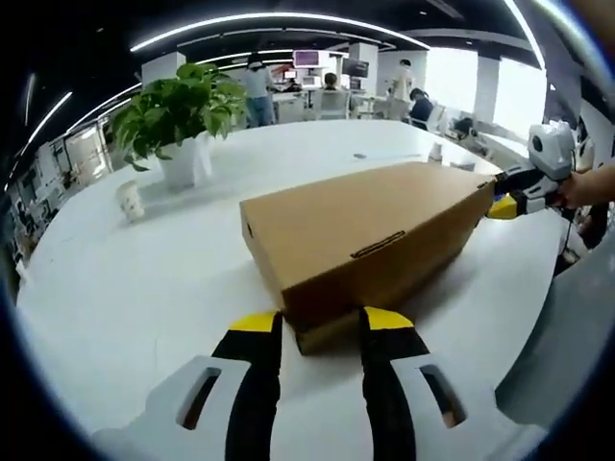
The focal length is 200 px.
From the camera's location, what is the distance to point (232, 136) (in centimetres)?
81.8

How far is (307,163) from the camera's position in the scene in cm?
52.5

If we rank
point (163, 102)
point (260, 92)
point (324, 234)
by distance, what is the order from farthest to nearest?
point (260, 92) > point (163, 102) > point (324, 234)

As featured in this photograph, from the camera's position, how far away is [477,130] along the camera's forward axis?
310.4 centimetres

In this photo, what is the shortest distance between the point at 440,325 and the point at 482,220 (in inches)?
11.64

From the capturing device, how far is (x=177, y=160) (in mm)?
387

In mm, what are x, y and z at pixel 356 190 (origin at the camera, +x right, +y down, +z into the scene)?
(36, -29, 184)

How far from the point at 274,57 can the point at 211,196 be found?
6.840 meters

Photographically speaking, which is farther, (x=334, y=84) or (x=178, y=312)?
(x=334, y=84)

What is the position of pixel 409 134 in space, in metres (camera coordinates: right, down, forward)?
(0.456, -0.429, 0.857)

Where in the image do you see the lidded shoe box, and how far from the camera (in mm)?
(360, 230), 123 mm

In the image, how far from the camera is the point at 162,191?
1.447ft

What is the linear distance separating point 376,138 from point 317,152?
1.009ft

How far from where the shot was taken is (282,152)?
60.5cm

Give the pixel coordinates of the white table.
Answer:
(144, 288)

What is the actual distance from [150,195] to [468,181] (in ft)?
2.276

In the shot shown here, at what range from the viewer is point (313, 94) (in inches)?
97.20

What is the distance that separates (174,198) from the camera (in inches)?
16.12

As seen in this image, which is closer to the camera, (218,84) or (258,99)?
(218,84)
